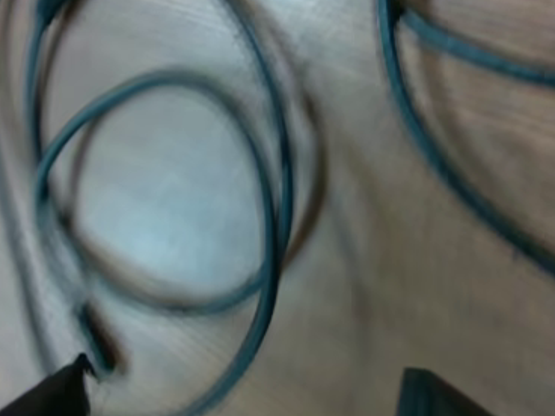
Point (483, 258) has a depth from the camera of 15.8 cm.
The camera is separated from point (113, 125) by 21.7 cm.
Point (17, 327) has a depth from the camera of 29.4 cm.
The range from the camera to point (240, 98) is 18.4 cm.
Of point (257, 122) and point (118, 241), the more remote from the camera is point (118, 241).
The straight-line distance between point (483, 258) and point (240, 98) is 10.1 cm.
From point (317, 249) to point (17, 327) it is 21.6 cm.
